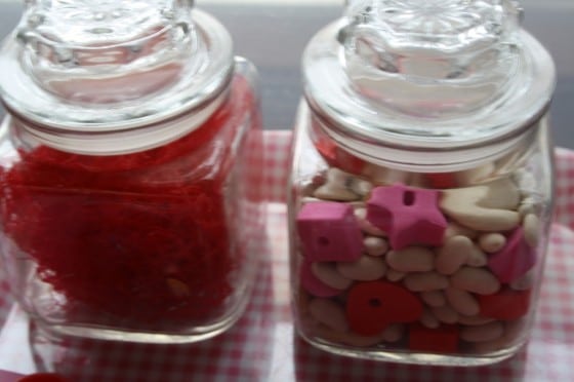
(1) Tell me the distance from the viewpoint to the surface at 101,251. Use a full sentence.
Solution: Measured from the camera, the surface at 101,251 is 43.0 cm away.
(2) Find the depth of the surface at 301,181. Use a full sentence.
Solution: The distance between the lens and the surface at 301,181 is 42.4 cm.
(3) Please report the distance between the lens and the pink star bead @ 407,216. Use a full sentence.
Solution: The estimated depth of the pink star bead @ 407,216 from the camera is 40.1 cm.
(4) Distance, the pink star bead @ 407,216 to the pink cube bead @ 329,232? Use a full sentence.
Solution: The 3D distance between the pink star bead @ 407,216 and the pink cube bead @ 329,232 comes to 2.5 cm.
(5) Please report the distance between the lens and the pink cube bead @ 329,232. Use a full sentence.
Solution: Measured from the camera, the pink cube bead @ 329,232 is 40.7 cm away.
